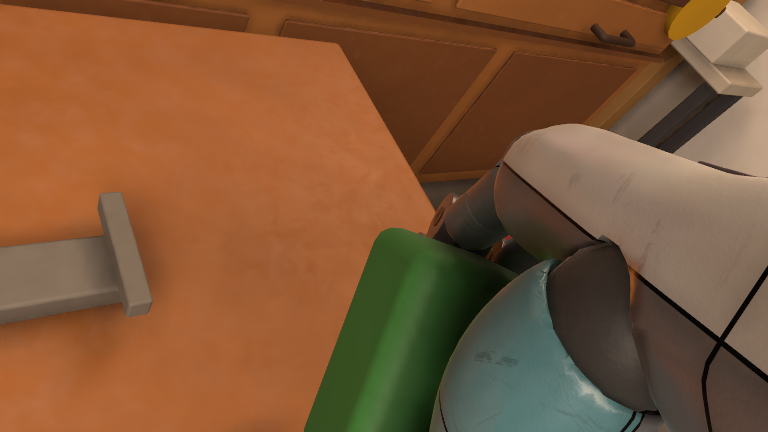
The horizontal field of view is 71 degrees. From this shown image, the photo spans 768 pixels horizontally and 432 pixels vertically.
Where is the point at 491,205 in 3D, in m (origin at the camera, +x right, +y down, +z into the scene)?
(0.034, -0.003, 0.172)

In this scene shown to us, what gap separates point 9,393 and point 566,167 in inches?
18.51

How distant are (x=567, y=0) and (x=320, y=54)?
0.925m

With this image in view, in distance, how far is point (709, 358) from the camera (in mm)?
70

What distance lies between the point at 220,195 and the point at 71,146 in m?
0.161

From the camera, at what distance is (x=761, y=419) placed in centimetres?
6.3

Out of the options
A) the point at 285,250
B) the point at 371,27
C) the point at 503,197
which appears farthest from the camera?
the point at 371,27

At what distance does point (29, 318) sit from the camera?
450 mm

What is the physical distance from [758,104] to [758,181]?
2.784 meters

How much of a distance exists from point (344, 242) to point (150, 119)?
0.908ft

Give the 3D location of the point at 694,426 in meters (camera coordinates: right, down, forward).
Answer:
(0.043, 0.029, 0.074)

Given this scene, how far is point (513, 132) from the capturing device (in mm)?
2043

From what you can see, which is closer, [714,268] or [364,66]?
[714,268]

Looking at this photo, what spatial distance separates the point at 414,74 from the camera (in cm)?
147.3

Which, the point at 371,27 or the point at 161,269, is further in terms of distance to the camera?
the point at 371,27

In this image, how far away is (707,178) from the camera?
8.8 cm

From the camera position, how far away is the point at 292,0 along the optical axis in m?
1.073

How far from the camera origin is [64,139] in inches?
22.53

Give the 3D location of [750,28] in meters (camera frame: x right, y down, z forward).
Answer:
(1.367, -0.699, 1.994)

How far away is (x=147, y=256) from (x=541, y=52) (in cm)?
147.2

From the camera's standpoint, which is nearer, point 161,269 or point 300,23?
point 161,269

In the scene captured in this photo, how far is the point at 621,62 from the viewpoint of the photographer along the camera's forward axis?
6.501ft

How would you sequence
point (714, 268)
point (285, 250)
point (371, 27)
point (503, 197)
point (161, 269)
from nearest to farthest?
point (714, 268) → point (503, 197) → point (161, 269) → point (285, 250) → point (371, 27)
